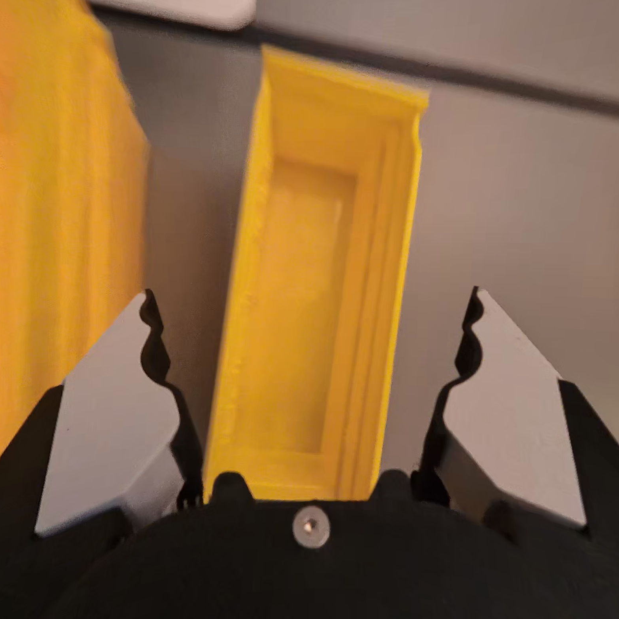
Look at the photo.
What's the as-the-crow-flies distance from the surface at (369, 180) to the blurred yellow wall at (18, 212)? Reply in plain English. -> Straight-line distance, the surface at (369, 180) to the blurred yellow wall at (18, 212): 22.9cm.
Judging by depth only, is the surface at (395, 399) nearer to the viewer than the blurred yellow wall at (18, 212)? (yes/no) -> no
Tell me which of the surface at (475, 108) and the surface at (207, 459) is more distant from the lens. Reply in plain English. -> Checking the surface at (475, 108) against the surface at (207, 459), the farther from the camera turns out to be the surface at (475, 108).
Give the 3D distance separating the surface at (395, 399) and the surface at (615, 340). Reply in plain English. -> Measured point to point, the surface at (395, 399) and the surface at (615, 340) are 26.5cm apart.
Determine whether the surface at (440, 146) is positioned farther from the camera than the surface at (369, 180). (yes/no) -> yes
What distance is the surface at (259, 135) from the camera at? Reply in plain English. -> The range from the camera to the surface at (259, 135) is 20.0cm.
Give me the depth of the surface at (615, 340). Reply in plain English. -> Judging by eye, the surface at (615, 340) is 35.0cm from the camera.
